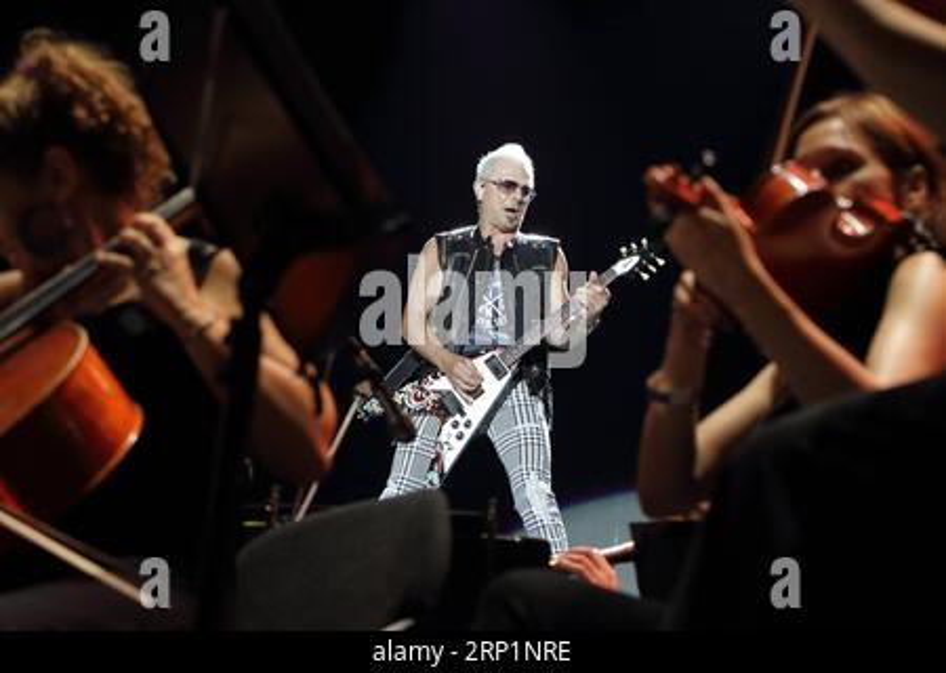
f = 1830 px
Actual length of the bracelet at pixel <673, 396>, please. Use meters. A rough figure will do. Around 0.07 meters.
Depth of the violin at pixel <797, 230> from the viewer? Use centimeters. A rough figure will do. Around 249 centimeters.
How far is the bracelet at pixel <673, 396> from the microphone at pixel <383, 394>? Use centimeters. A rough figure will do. Around 45 centimeters.
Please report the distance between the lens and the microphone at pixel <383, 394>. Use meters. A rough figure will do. Around 2.78 meters.
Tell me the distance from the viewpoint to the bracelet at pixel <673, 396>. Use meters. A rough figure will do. Around 2.66 meters.
